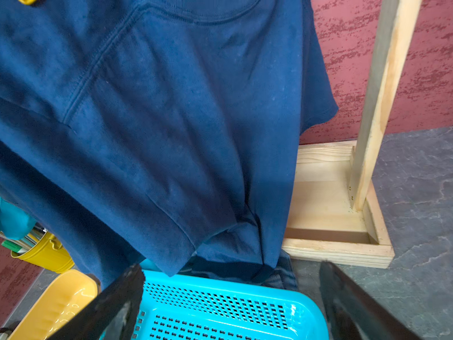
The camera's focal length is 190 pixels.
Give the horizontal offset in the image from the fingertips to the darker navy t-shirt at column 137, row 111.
Left by 8.3 cm
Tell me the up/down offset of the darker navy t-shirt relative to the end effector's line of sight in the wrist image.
Up by 5.3 cm
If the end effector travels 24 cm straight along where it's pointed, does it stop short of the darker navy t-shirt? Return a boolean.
False
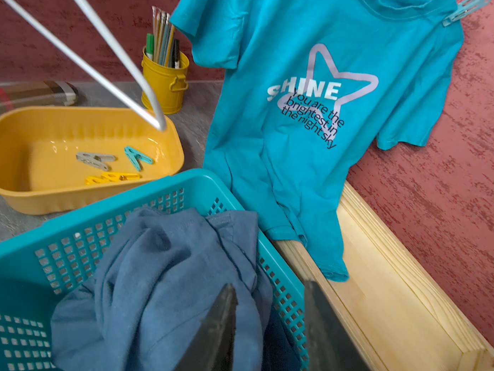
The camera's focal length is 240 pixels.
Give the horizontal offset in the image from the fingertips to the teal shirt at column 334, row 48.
Right by 10.4 cm
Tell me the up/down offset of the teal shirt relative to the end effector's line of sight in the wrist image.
Up by 6.8 cm
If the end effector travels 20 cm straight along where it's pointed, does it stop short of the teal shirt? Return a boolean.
True
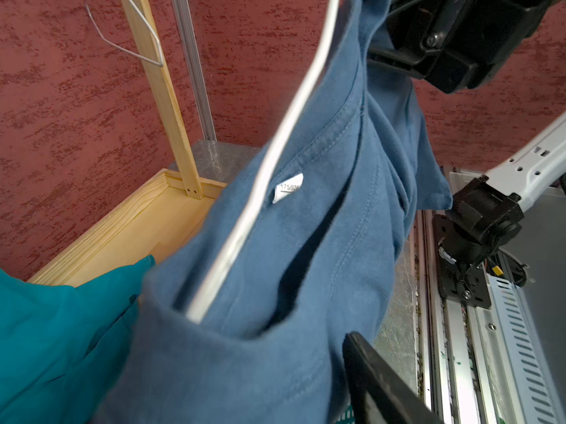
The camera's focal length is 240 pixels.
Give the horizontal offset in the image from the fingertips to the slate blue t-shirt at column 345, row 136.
Right by 4.0 cm
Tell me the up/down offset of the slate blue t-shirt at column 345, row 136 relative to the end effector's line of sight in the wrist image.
Up by 6.6 cm
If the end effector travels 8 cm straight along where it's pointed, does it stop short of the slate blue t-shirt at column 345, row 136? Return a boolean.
False
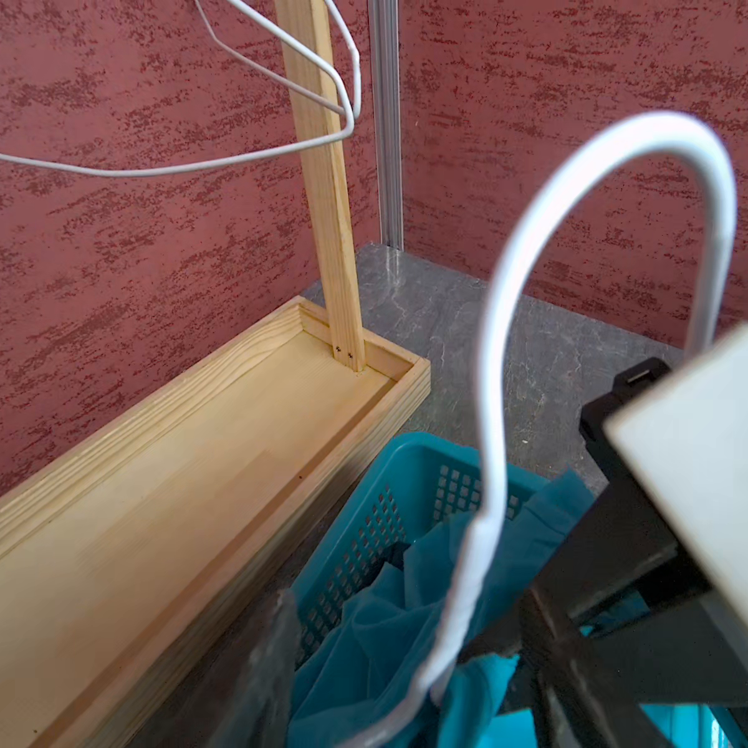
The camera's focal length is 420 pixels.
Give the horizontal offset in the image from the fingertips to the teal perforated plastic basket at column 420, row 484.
Right by 1.0 cm
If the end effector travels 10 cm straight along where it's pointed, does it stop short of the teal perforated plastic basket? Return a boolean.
True
